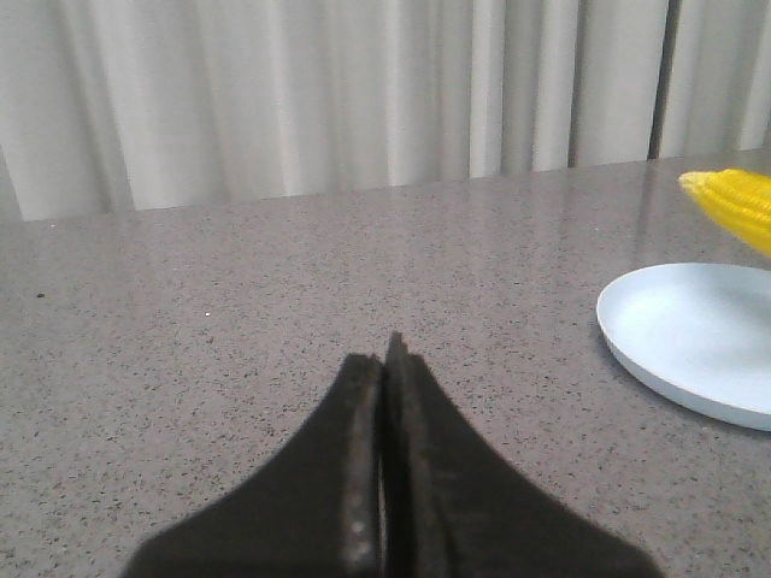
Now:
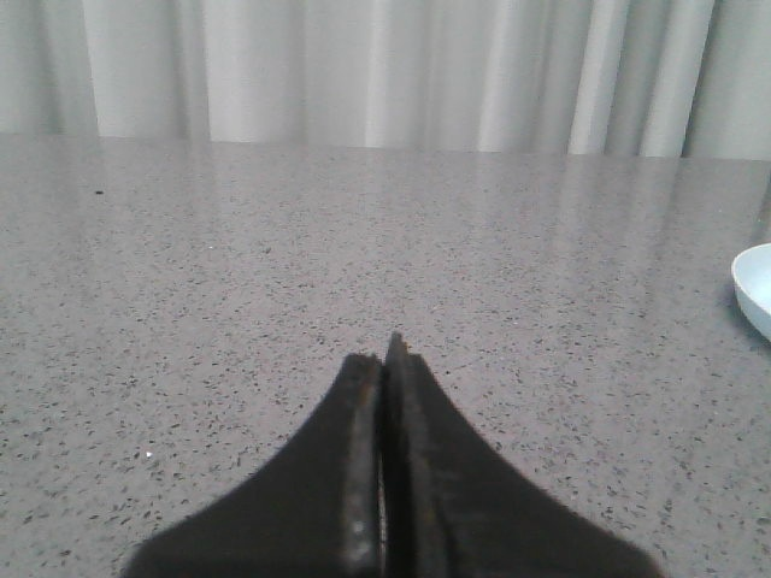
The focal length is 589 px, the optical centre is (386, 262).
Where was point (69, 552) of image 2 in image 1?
out of view
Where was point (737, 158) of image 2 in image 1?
[616, 159]
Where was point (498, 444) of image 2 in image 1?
hidden
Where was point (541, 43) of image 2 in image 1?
[432, 81]
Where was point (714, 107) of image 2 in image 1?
[591, 117]
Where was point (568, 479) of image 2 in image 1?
hidden
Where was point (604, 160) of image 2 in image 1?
[502, 179]
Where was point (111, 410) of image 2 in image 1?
[103, 528]
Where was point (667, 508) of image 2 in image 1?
hidden
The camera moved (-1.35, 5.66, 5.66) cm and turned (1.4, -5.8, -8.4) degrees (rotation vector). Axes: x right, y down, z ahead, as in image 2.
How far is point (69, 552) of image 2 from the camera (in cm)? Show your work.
Match in image 1: out of view, so can't triangulate
Depth by eye: about 17.9 cm
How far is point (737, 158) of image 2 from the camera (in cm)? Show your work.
Match in image 1: (616, 159)
Lens distortion: small
Corrected for the turn = (616, 159) rotated by (-1.4, 5.8, 8.4) degrees = (699, 210)
Shift in y = 210 - 158 = 52 px
Pixels from centre = 210 - 262 = -52 px
Depth = (focal length * move down - pixels from centre * move ahead) / shift = (589 * 5.66 - (-52) * 5.66) / 52 = (3333.74 - (-294.32)) / 52 = 3628.06 / 52 = 69.8 cm
